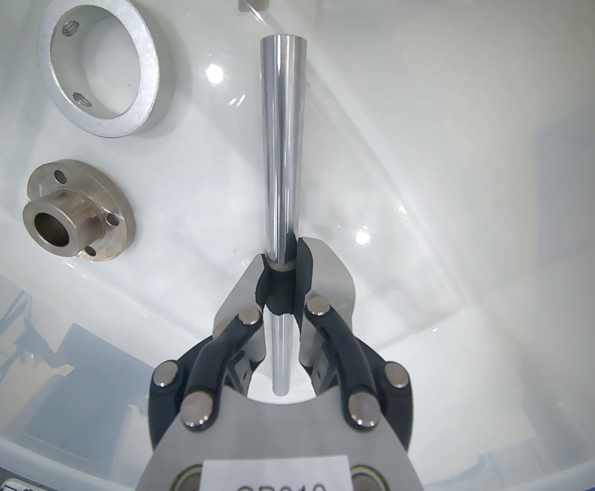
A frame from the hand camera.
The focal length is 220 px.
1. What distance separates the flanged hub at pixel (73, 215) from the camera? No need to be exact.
10 cm
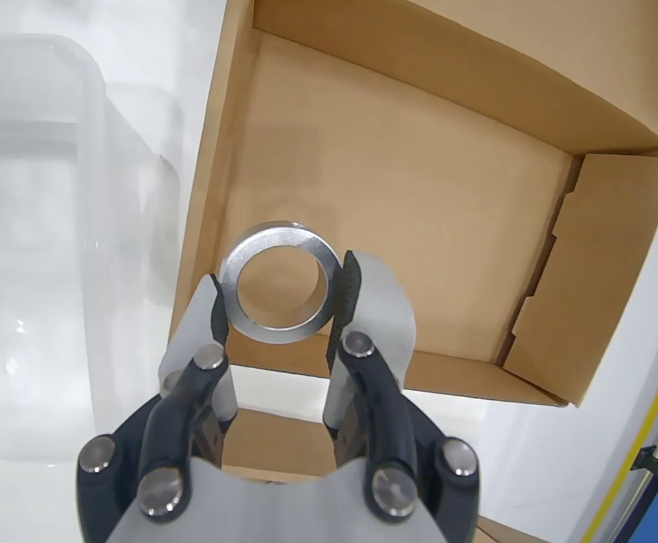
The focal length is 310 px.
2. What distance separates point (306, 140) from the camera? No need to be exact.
22 cm
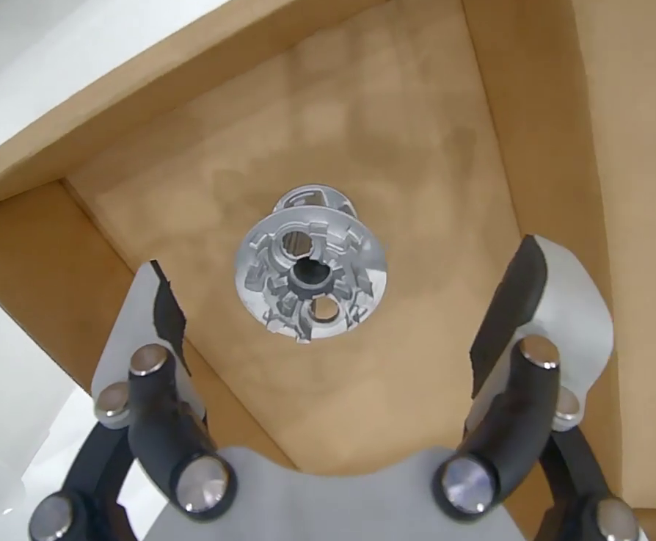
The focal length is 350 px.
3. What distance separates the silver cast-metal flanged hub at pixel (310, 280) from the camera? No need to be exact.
13 cm
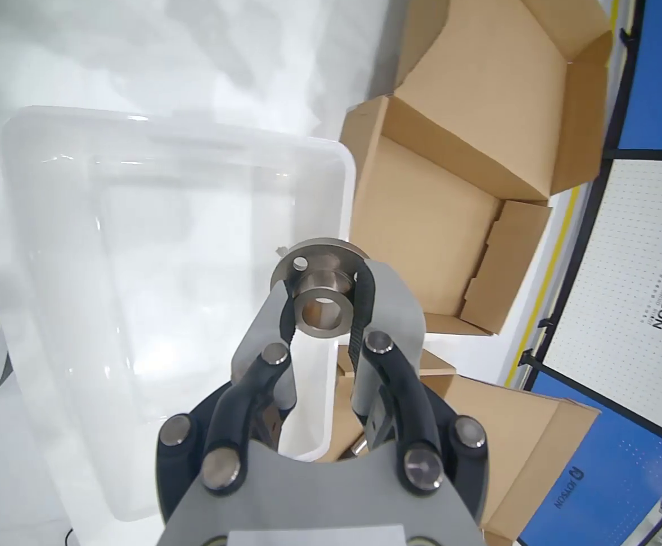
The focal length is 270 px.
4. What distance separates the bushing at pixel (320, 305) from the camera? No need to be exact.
12 cm
